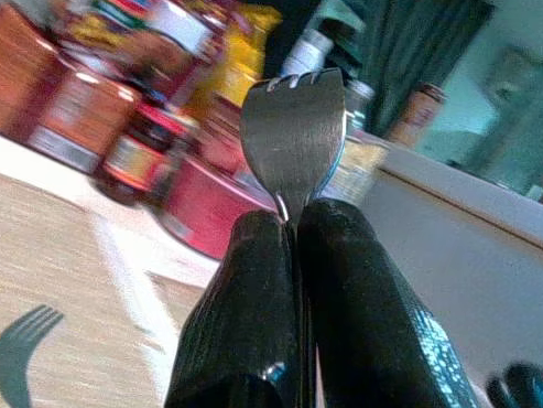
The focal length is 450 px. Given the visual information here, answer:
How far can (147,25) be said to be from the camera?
46.0 centimetres

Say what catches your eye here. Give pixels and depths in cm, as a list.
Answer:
- silver fork [291,131]: 12.2 cm

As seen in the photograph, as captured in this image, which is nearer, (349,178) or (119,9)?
(119,9)

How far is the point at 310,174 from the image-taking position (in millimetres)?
116

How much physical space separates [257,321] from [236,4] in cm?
52.9

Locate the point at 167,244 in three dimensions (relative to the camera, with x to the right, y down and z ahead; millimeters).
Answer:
(-103, 40, 446)

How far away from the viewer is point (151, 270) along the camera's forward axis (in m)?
0.361

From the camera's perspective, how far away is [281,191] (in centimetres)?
11.5

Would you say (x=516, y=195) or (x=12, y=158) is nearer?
(x=12, y=158)

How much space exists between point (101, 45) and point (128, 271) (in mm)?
254

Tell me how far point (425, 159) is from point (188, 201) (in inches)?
13.40

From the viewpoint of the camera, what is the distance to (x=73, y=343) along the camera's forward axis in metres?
0.222

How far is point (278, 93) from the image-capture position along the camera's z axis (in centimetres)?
12.9

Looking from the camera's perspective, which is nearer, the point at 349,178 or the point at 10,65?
the point at 10,65

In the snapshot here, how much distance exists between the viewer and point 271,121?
0.125 meters

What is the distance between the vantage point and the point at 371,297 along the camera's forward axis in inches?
2.55

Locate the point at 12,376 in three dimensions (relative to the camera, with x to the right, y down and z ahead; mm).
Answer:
(-105, 70, 181)
